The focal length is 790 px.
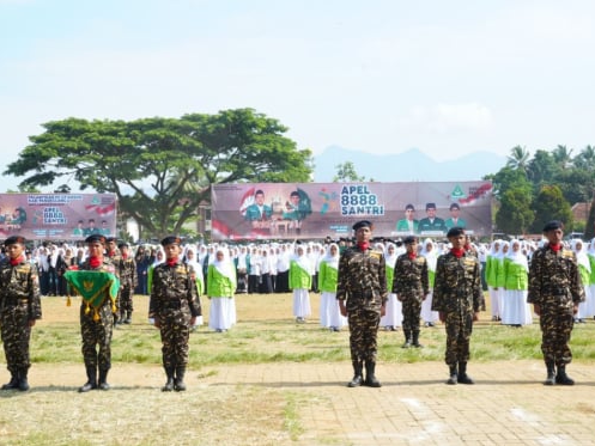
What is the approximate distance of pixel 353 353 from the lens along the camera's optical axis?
388 inches

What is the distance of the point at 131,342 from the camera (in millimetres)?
14476

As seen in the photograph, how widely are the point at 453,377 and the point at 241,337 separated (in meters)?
6.18

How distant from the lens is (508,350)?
1278 centimetres

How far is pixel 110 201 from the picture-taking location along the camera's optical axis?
3300 centimetres

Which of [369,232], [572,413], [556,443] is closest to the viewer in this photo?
[556,443]

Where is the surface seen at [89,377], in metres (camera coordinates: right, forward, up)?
(-2.56, 9.70, -1.90)

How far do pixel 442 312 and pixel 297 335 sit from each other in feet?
19.5

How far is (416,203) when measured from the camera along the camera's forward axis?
30338 mm

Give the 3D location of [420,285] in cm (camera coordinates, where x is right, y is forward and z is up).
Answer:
(220, 1417, -111)

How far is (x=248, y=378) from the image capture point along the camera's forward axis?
10604 millimetres

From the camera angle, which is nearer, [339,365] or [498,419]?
[498,419]

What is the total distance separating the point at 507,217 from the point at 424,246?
4949 centimetres

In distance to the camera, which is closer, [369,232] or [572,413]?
[572,413]

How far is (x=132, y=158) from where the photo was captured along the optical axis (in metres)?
49.4

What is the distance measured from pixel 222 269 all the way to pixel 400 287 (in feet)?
13.3

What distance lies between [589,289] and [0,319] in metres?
13.4

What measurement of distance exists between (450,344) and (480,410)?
1.83 metres

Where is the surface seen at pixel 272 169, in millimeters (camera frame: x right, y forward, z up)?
(-1614, 50761, 3453)

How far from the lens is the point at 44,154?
159ft

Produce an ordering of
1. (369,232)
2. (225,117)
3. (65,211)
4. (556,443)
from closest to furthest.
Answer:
(556,443), (369,232), (65,211), (225,117)

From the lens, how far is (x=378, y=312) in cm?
985

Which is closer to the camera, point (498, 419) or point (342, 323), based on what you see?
point (498, 419)
